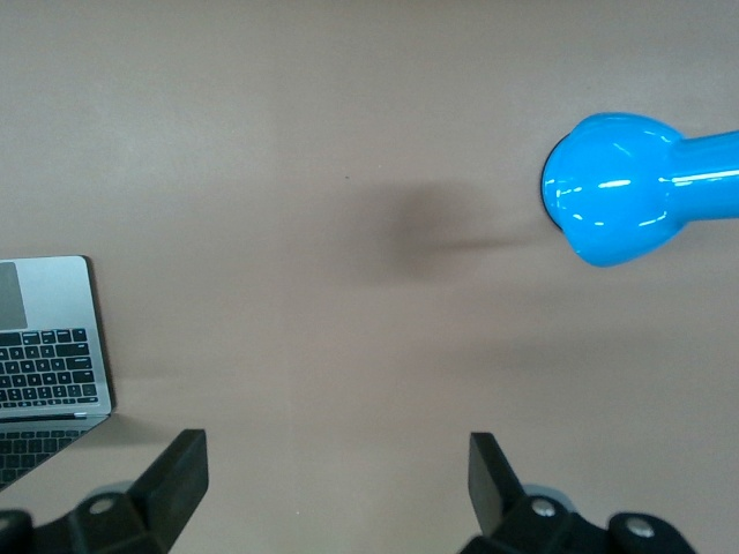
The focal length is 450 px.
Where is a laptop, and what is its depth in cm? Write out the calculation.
Pixel: (54, 391)
Edges: (56, 257), (56, 451)
Size in pixels = 451 - 257 = 194 px
Actual size ≈ 22.8 cm
Depth = focal length × actual size / size in pixels = 450 × 22.8 / 194 = 52.9 cm
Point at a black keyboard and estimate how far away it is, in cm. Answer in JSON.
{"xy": [44, 364], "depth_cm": 56.4}
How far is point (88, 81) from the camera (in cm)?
51.6
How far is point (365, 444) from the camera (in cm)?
60.8
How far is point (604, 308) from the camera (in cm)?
58.5
